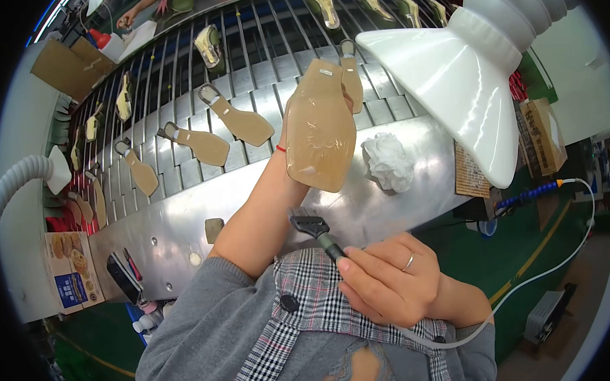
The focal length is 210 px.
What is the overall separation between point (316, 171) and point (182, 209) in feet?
1.253

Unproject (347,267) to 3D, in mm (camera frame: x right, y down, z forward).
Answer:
(35, 65, 166)

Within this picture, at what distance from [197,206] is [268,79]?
377 mm

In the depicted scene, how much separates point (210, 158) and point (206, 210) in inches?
5.48

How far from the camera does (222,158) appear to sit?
490 millimetres

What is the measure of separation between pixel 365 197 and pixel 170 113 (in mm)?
598

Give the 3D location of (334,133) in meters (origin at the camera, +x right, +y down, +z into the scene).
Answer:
(0.030, -0.059, 0.214)

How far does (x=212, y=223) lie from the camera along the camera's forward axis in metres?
0.420

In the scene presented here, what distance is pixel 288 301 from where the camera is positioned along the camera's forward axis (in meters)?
0.180

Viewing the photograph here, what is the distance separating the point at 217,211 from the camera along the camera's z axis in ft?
1.406

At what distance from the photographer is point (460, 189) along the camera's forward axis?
16.50 inches

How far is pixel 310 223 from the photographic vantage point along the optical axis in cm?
21.0

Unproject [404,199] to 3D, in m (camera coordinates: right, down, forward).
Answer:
(0.218, 0.021, 0.424)

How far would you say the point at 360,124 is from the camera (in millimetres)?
489

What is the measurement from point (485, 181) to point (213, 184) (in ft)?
2.292

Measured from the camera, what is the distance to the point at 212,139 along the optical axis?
1.627 feet

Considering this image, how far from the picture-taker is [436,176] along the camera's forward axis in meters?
0.422
